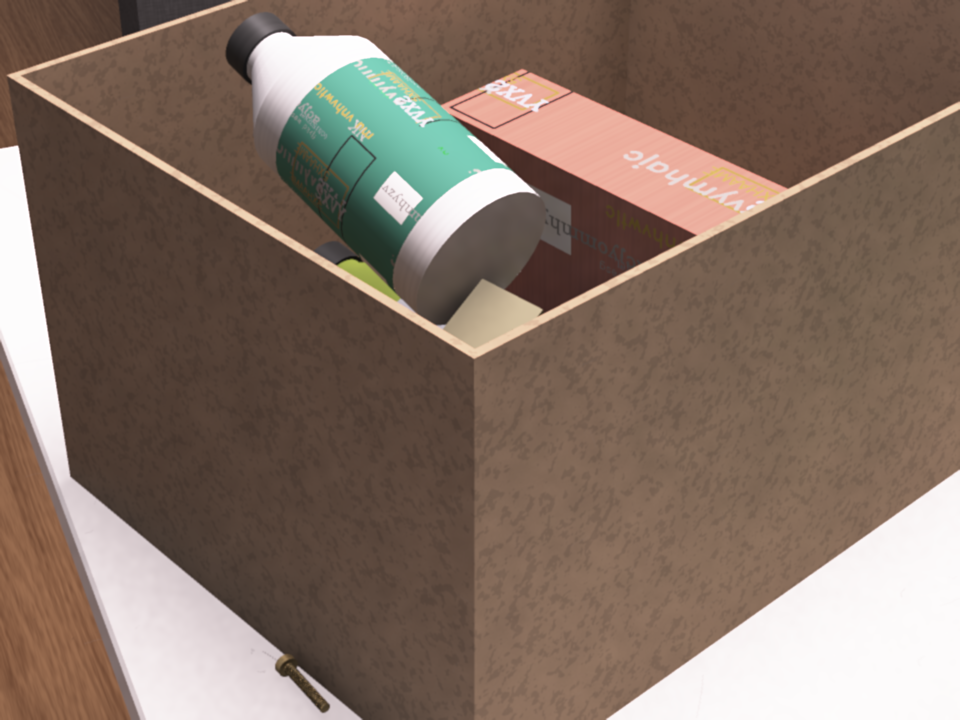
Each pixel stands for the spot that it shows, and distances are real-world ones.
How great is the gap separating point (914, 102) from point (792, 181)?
0.10 meters

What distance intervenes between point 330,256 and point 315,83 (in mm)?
100

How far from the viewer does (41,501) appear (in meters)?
2.32

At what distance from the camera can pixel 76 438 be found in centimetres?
88.4

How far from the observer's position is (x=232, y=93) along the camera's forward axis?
2.862 feet

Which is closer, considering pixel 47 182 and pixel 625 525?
pixel 625 525

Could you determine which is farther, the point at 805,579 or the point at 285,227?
the point at 285,227

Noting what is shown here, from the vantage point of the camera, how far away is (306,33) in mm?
889

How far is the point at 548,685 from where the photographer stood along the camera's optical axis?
0.72m

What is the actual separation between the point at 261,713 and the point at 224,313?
0.581 feet

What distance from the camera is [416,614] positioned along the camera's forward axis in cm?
70.0

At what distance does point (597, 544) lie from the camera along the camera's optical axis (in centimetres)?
70.6

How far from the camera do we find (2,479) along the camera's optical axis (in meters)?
2.35

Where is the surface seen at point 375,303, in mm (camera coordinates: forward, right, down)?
(636, -37, -20)

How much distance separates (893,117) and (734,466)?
0.27m

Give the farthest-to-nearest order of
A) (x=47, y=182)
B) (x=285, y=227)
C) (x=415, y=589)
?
(x=285, y=227), (x=47, y=182), (x=415, y=589)

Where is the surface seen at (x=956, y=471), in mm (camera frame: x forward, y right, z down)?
(913, 241, 56)
